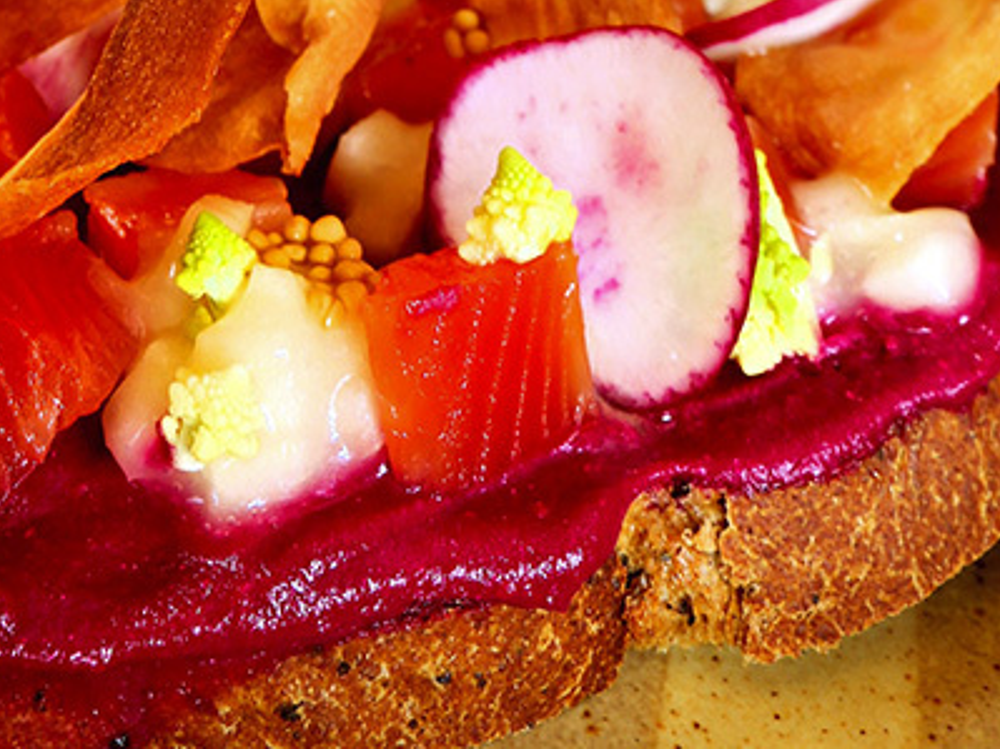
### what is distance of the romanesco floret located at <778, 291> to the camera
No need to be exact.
25 cm

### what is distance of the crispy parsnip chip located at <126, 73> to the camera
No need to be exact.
23 cm

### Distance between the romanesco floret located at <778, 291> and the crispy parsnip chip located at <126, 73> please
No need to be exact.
7 cm

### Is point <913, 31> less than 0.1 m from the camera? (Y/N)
N

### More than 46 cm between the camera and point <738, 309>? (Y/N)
N

